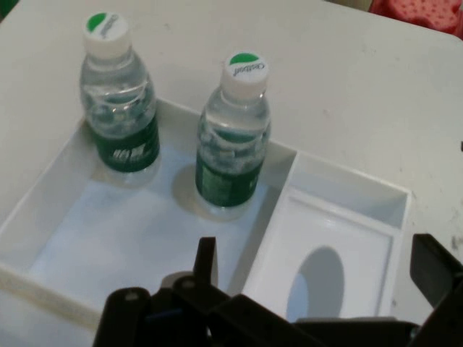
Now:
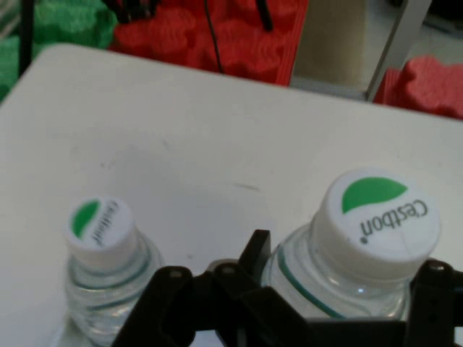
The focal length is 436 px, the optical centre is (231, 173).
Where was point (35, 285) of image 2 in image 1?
[58, 118]
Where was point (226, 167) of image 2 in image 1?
[215, 47]
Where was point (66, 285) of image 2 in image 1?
[82, 80]
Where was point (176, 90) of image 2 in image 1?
out of view
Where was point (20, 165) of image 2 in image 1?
[47, 31]
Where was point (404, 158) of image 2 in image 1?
[367, 53]
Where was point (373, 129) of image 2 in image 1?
[346, 27]
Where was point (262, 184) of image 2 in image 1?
hidden
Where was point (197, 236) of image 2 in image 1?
[185, 96]
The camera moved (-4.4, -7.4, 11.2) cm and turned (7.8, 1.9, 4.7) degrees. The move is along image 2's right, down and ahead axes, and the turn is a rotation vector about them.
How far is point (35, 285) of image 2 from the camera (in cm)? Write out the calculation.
Same point in image 1: (58, 118)
Lens distortion: small
With the camera's turn undone = (58, 118) rotated by (-7.8, -1.9, -4.7) degrees = (41, 192)
Parallax in y = 192 - 285 = -93 px
Pixels from centre = 192 - 173 = 19 px
Depth = (focal length * move down - pixels from centre * move ahead) / parallax = (436 * (-7.4) - 19 * 11.2) / (-93) = (-3226.4 - 212.8) / (-93) = -3439.2 / (-93) = 37.0 cm
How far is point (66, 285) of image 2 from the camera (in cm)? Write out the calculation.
Same point in image 1: (82, 80)
Lens distortion: small
With the camera's turn undone = (82, 80) rotated by (-7.8, -1.9, -4.7) degrees = (64, 153)
Parallax in y = 153 - 285 = -132 px
Pixels from centre = 153 - 173 = -20 px
Depth = (focal length * move down - pixels from centre * move ahead) / parallax = (436 * (-7.4) - (-20) * 11.2) / (-132) = (-3226.4 - (-224)) / (-132) = -3002.4 / (-132) = 22.7 cm
